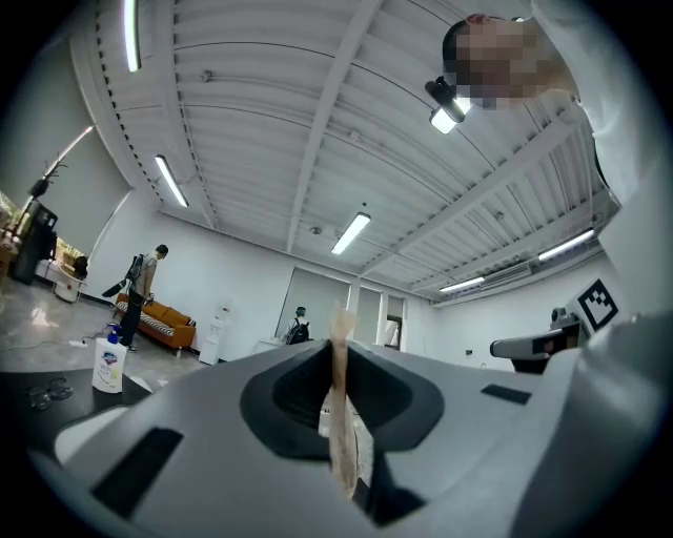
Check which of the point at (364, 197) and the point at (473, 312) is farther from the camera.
The point at (473, 312)
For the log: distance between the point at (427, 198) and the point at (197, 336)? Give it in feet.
Roughly 15.3 ft
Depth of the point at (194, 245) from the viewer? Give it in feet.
Roughly 9.6 ft
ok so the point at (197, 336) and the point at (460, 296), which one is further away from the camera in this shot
The point at (460, 296)
